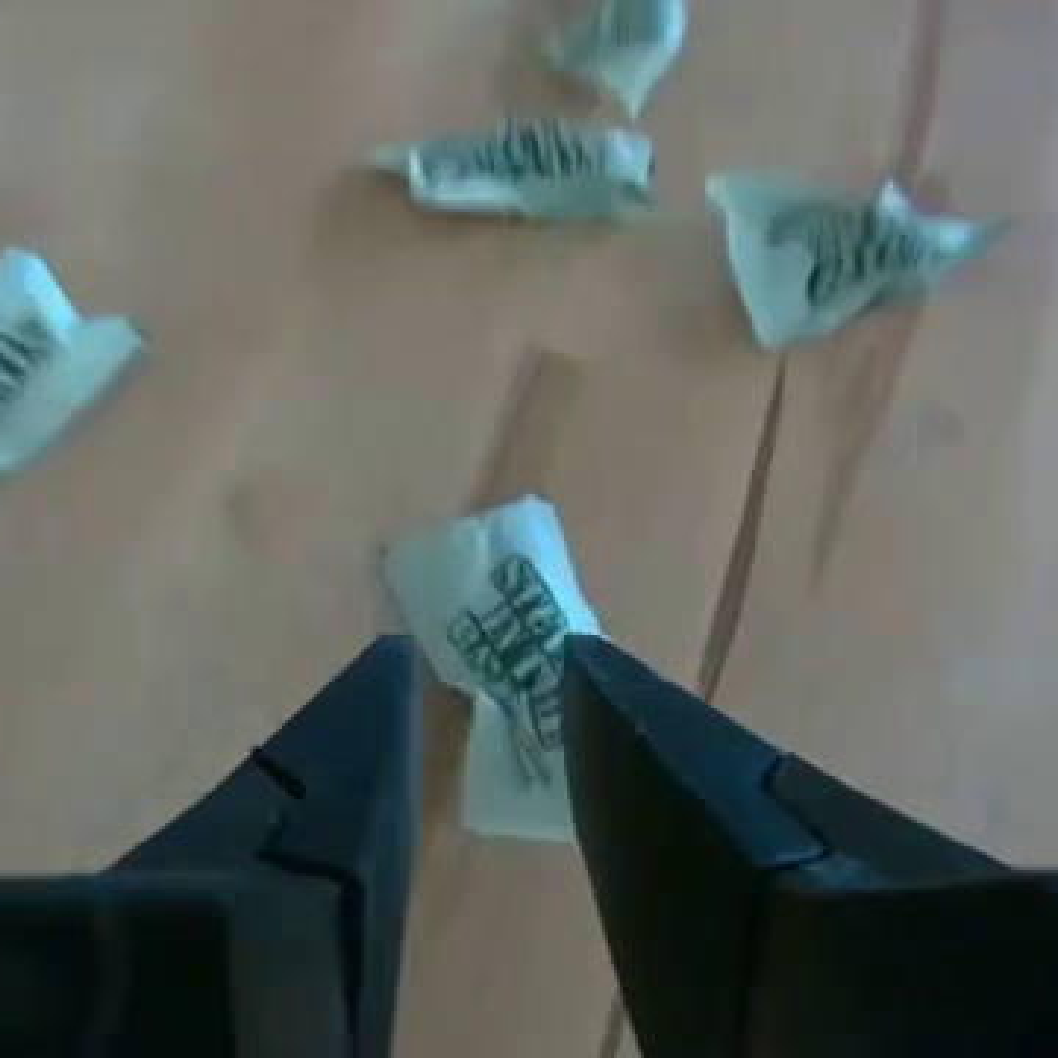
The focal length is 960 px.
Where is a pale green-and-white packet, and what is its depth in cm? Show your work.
Location: (477, 571)
Edges: (466, 518), (567, 838)
Span in the image = √((567 − 466)² + (838 − 518)²) = 336 px
Real span ≈ 5.0 cm
Depth = focal length × real span ÷ span in the image = 960 × 5.0 ÷ 336 = 14.3 cm
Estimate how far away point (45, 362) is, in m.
0.157
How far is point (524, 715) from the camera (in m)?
0.134
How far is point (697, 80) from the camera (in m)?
0.189
